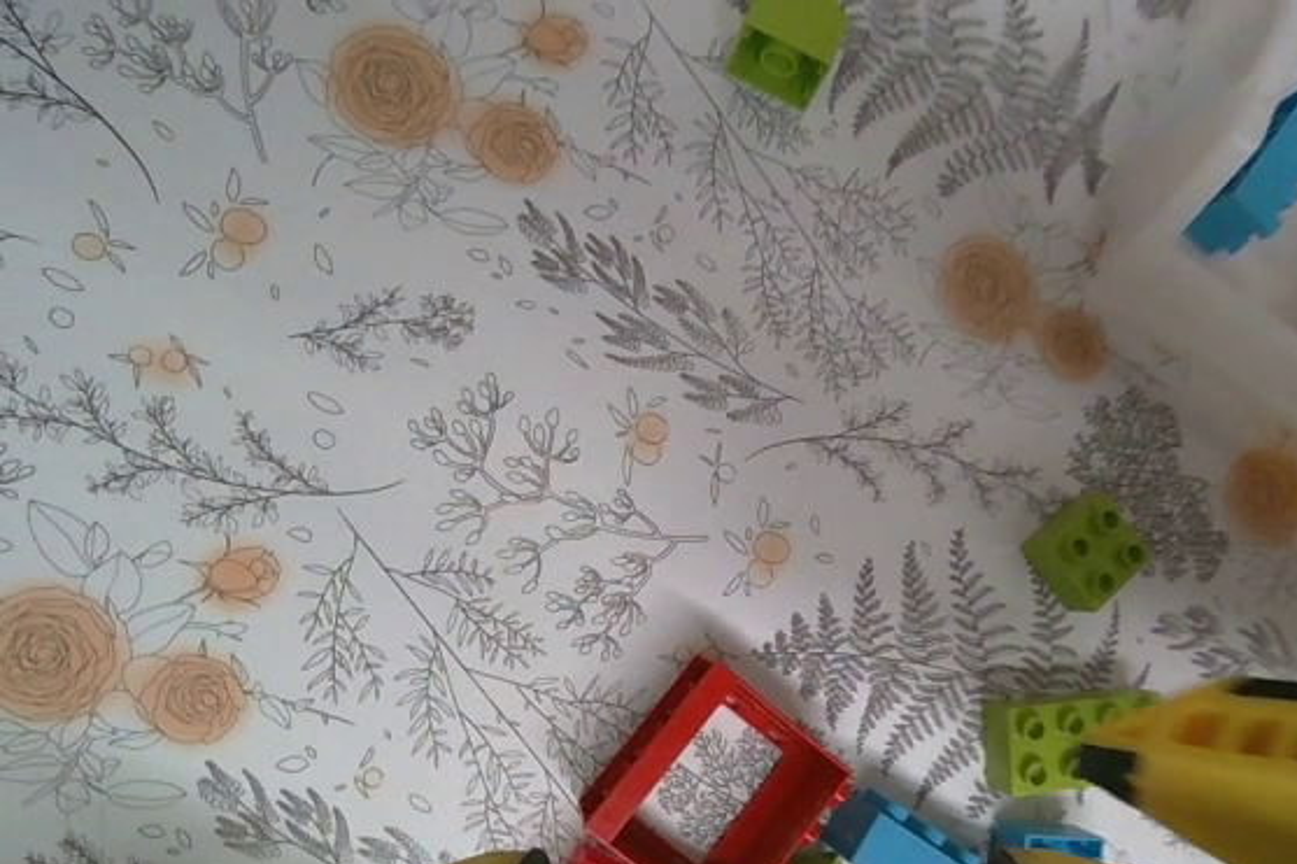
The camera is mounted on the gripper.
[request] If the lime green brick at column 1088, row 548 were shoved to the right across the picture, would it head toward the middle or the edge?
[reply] The edge.
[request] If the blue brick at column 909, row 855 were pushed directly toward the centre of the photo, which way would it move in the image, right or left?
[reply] Left.
